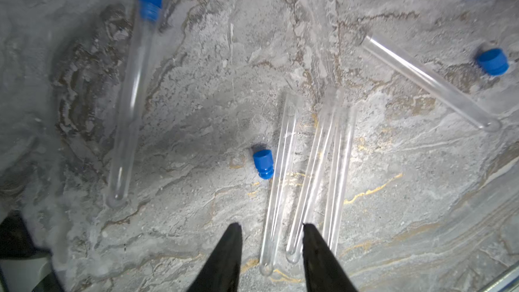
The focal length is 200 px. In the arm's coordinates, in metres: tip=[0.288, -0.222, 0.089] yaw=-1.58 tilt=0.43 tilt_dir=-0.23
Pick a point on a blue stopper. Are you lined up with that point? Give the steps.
Blue stopper: at (263, 156)
Where the gripper would land: (265, 182)
Offset right in the image ≈ -0.002 m
Offset up in the image ≈ 0.025 m
Image right, in the arm's axes = (cos(yaw), sin(yaw)) = (cos(-1.58), sin(-1.58)) = (-0.009, -1.000)
Image up, in the arm's axes = (-sin(yaw), cos(yaw)) = (1.000, -0.009)
Move = offset right · image right + offset up · image up = -0.002 · (-0.009, -1.000) + 0.025 · (1.000, -0.009) = (0.025, 0.002) m
Goal = tip + move = (0.288, -0.222) + (0.025, 0.002) = (0.313, -0.220) m
Distance to move = √(0.025² + 0.002²) = 0.025 m
Lined up (within 0.02 m)? 0.025 ≥ 0.02, so no
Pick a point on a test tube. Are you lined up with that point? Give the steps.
Test tube: at (375, 42)
Where the gripper would land: (265, 182)
Offset right in the image ≈ 0.097 m
Offset up in the image ≈ 0.116 m
Image right, in the arm's axes = (cos(yaw), sin(yaw)) = (cos(-1.58), sin(-1.58)) = (-0.009, -1.000)
Image up, in the arm's axes = (-sin(yaw), cos(yaw)) = (1.000, -0.009)
Move = offset right · image right + offset up · image up = 0.097 · (-0.009, -1.000) + 0.116 · (1.000, -0.009) = (0.115, -0.098) m
Goal = tip + move = (0.288, -0.222) + (0.115, -0.098) = (0.403, -0.320) m
Distance to move = √(0.115² + (-0.098)²) = 0.151 m
Lined up (within 0.02 m)? 0.151 ≥ 0.02, so no
